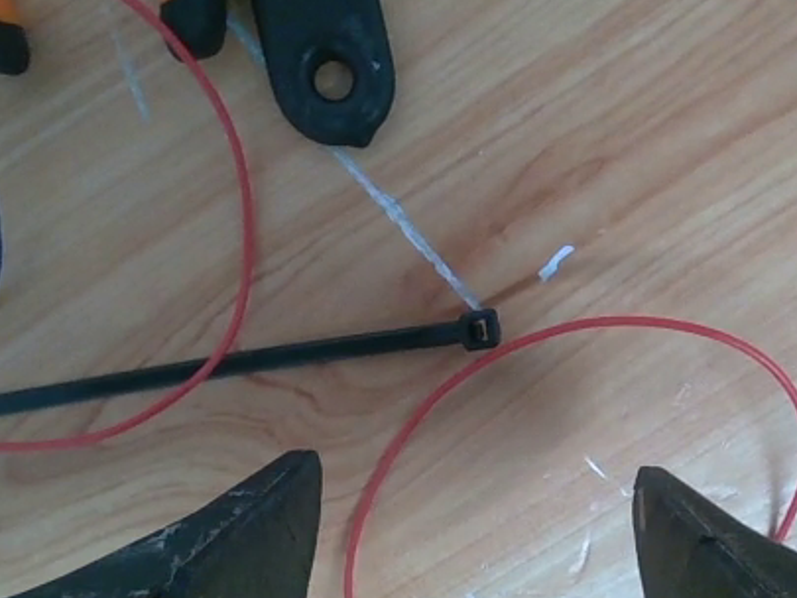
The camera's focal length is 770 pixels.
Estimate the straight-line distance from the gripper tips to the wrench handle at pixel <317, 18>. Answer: 9.3 cm
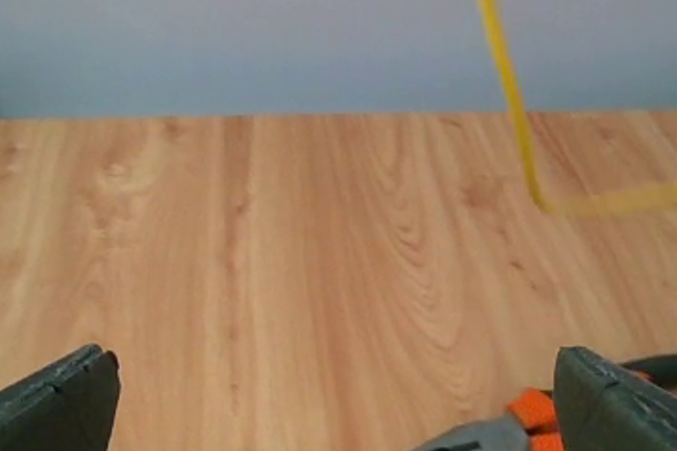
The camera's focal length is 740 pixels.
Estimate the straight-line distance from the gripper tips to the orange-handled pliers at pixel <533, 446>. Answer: 26.3 cm
